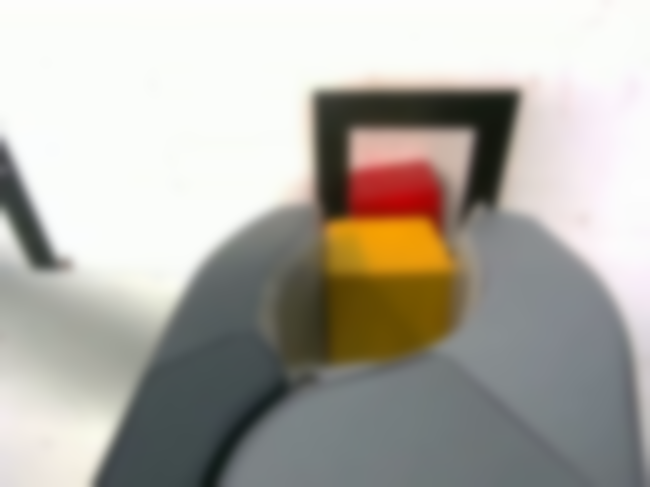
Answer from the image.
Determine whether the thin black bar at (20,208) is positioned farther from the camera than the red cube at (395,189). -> yes
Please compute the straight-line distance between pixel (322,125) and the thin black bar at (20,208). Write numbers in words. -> nineteen centimetres
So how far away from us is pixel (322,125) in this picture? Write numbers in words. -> twenty centimetres
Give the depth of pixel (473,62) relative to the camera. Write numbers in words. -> eighteen centimetres
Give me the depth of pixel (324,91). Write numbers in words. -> nineteen centimetres
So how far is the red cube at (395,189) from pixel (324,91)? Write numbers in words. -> six centimetres
